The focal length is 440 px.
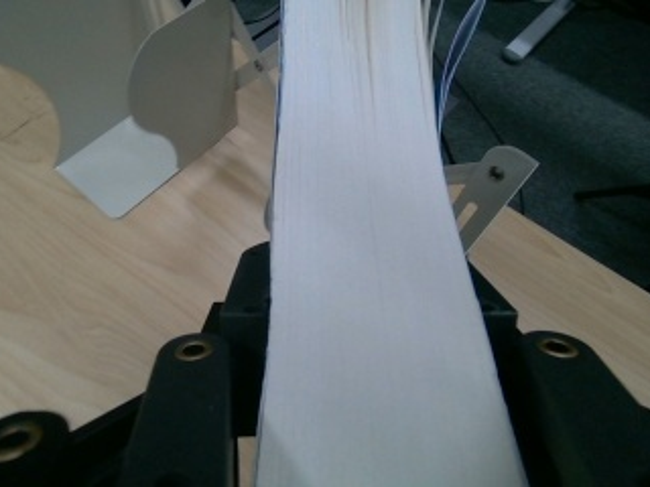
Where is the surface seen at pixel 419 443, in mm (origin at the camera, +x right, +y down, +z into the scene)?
(14, 29, 64)

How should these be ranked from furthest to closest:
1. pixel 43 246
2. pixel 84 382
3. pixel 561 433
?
1. pixel 43 246
2. pixel 84 382
3. pixel 561 433

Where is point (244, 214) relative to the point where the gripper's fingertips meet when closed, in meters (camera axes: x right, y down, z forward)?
(-0.077, -0.033, 0.283)

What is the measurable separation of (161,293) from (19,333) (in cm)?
10.8

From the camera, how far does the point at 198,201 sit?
396mm

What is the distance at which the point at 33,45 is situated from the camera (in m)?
0.32

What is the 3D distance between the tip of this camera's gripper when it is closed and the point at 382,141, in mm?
37

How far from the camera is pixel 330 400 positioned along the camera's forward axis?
6.7 cm

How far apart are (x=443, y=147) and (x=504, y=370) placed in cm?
128.4

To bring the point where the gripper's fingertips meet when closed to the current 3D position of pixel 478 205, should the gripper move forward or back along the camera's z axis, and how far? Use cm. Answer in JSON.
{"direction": "forward", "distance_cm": 16.0}

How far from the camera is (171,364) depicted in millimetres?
65

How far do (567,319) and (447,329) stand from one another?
36.2cm

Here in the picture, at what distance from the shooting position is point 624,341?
0.38 m

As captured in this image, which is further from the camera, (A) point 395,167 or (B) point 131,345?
(B) point 131,345

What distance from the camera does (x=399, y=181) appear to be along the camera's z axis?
0.09m

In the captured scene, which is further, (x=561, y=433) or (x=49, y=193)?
(x=49, y=193)

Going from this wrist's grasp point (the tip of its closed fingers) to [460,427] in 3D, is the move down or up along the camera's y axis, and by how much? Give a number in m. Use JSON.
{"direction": "down", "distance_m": 0.020}

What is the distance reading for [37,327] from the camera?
33.1cm

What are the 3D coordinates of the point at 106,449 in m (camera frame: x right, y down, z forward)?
(-0.031, 0.030, 0.062)

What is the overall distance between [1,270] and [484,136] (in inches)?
49.38

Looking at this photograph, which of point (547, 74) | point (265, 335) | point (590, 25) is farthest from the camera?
point (590, 25)

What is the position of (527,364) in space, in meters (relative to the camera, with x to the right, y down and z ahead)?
(0.030, 0.018, 0.067)

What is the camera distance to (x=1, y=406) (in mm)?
305

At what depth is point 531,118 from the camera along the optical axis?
1.36m

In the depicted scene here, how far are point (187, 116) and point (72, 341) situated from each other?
19.6cm

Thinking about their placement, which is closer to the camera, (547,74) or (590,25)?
(547,74)
